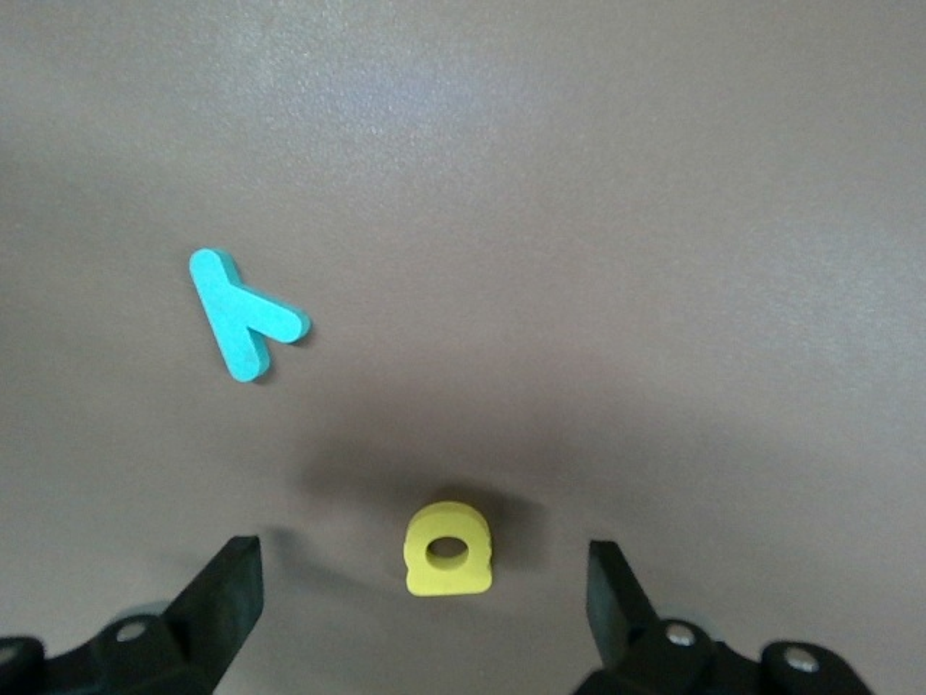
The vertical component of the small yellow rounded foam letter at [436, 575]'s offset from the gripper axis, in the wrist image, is 0.1 inches down.
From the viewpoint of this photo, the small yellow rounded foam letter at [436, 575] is 6.2 inches away.
